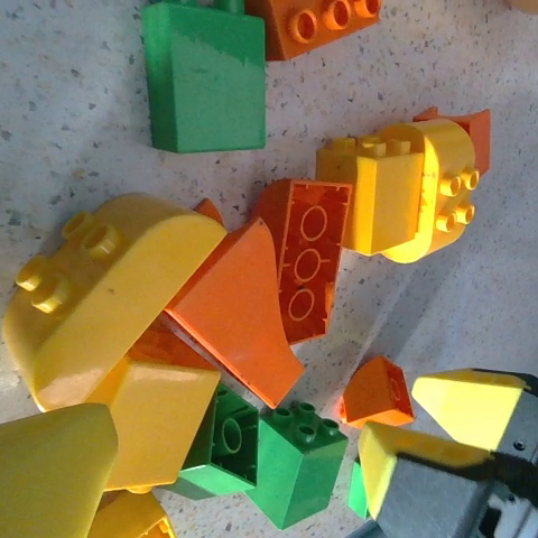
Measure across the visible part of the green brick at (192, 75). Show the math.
True span ≈ 3.4 cm
Endpoints: (148, 78), (264, 71)
Apparent span = √((264 - 148)² + (78 - 71)²) = 116 px
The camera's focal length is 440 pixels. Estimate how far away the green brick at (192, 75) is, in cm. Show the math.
Depth = focal length · true span / apparent span = 440 · 3.4 / 116 = 12.9 cm
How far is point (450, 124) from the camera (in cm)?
19.4
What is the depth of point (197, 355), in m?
0.135
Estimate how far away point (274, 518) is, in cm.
18.9
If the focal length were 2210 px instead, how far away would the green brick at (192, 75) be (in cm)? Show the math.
Depth = focal length · true span / apparent span = 2210 · 3.4 / 116 = 64.8 cm
